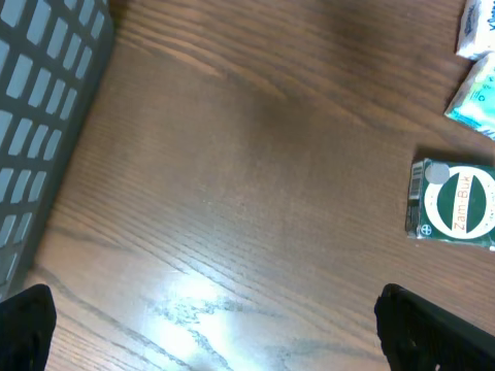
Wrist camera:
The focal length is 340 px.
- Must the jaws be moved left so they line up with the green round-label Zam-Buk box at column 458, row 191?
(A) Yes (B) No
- (B)
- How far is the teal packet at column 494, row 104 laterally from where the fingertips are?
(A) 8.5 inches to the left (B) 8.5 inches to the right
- (B)
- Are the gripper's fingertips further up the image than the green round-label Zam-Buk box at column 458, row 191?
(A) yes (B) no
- (B)
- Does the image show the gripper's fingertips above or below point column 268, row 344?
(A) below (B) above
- (B)
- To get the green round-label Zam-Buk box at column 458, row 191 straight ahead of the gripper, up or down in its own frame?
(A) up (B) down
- (B)
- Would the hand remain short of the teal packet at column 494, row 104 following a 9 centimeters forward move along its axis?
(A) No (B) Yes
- (B)
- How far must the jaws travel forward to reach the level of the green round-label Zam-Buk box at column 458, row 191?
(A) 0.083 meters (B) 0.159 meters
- (B)
